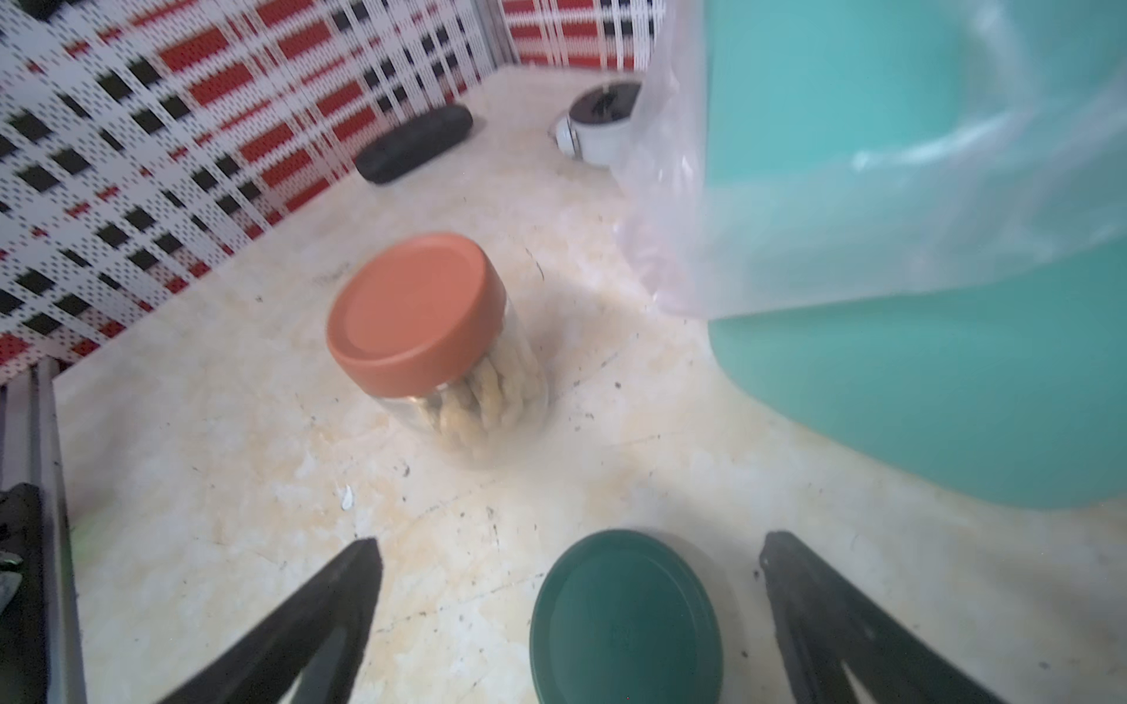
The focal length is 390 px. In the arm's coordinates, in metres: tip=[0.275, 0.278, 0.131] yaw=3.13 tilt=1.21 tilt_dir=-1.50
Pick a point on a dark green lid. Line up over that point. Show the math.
Dark green lid: pixel (625, 616)
Where the gripper would land: (619, 642)
Gap right in the picture ≈ 0.004 m
Gap up in the picture ≈ 0.008 m
Picture right, in the arm's axes = (cos(yaw), sin(yaw)) = (cos(3.13), sin(3.13)) = (-1.000, 0.012)
Picture up, in the arm's axes = (-sin(yaw), cos(yaw)) = (-0.012, -1.000)
Move = gap right * picture right + gap up * picture up = 0.004 * (-1.000, 0.012) + 0.008 * (-0.012, -1.000) = (-0.004, -0.008) m
Target = tip + move = (0.275, 0.278) + (-0.004, -0.008) = (0.271, 0.270) m
Distance to move = sqrt((-0.004)^2 + (-0.008)^2) = 0.009 m
Lined up before the move (within 0.02 m)? 0.009 < 0.02, so yes
